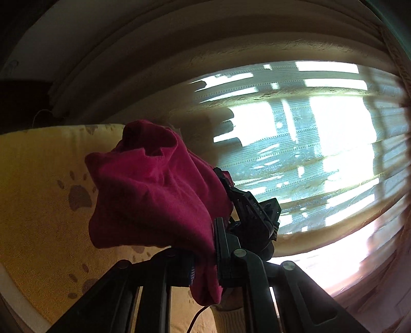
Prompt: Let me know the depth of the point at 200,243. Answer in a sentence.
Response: The distance from the camera to the point at 200,243 is 9 cm.

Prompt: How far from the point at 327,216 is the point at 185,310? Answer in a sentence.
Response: The estimated distance from the point at 327,216 to the point at 185,310 is 73 cm.

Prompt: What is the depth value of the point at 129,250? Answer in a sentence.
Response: The camera depth at the point at 129,250 is 23 cm.

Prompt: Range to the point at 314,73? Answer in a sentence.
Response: The range from the camera to the point at 314,73 is 41 cm.

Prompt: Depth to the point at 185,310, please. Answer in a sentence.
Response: The point at 185,310 sits 30 cm from the camera.

